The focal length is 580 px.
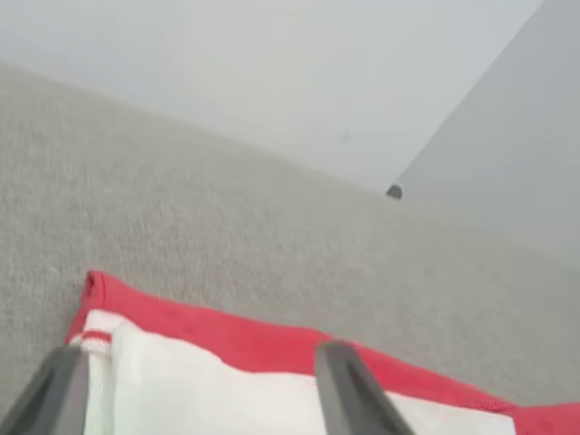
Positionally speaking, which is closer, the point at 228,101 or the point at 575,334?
the point at 575,334

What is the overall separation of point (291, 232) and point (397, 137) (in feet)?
1.41

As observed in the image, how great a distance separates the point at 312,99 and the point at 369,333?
40.8 centimetres

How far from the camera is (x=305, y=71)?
621 millimetres

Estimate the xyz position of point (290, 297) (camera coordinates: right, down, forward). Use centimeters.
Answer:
(0.0, 3.7, 27.4)

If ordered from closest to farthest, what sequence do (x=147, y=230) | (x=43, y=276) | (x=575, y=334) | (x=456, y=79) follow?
(x=43, y=276)
(x=147, y=230)
(x=575, y=334)
(x=456, y=79)

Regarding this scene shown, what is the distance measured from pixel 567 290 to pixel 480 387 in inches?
8.63

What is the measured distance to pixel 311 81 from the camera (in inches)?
24.93

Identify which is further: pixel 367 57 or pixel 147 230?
pixel 367 57

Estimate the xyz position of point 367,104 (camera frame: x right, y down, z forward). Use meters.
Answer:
(0.084, -0.127, 0.673)

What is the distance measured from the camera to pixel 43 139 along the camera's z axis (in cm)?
27.6

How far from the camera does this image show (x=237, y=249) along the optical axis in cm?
28.2

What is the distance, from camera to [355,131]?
0.70 m

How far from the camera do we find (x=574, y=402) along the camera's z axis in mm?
344

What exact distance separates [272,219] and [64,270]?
13.5 centimetres

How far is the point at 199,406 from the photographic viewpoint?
163 mm

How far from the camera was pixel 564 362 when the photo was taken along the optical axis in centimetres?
37.9

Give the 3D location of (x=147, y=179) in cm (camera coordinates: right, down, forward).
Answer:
(-7.3, -2.0, 29.3)

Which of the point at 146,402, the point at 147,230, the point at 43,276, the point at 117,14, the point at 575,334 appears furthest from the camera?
the point at 117,14

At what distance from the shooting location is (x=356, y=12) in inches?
23.36

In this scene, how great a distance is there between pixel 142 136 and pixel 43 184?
86 millimetres

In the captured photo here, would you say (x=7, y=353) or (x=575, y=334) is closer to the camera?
(x=7, y=353)

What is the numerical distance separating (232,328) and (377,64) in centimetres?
47.7
